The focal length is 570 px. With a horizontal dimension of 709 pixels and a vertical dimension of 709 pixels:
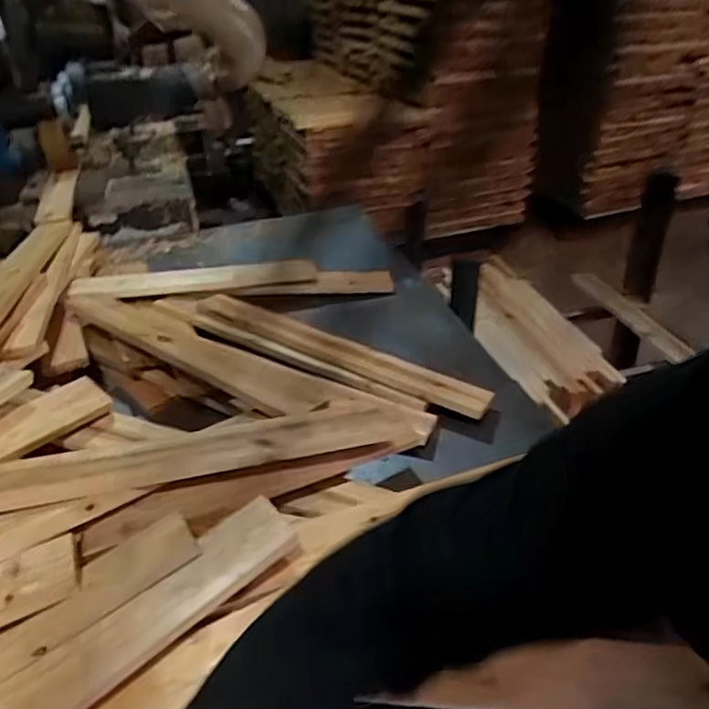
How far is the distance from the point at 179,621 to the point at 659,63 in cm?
259.8

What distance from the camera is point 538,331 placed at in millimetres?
1328

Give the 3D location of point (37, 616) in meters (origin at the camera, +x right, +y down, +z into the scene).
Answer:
(-0.257, 0.212, 0.463)

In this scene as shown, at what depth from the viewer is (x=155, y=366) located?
834 millimetres

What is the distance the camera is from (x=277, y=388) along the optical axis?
71.2cm

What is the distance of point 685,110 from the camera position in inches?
92.03

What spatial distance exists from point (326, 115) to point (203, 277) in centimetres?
130.9

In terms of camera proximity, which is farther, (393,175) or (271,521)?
(393,175)

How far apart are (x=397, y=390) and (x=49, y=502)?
433mm

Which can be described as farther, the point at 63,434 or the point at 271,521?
the point at 63,434

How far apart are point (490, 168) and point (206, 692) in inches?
92.65

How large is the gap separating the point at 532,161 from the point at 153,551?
2191 millimetres

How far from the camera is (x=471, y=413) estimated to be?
2.483 feet

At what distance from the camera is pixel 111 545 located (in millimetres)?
540

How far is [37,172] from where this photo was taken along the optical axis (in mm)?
1313

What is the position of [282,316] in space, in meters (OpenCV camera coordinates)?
(-0.120, -0.063, 0.956)

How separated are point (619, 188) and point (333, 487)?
243.7 cm

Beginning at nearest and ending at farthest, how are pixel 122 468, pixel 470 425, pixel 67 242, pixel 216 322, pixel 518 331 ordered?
pixel 122 468 → pixel 470 425 → pixel 216 322 → pixel 67 242 → pixel 518 331

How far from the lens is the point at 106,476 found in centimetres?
55.8

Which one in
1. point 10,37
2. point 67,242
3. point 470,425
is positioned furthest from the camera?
point 10,37

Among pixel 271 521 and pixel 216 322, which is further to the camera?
pixel 216 322

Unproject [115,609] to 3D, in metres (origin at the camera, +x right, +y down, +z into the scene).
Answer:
(-0.196, 0.209, 0.469)

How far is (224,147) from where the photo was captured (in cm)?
179.7
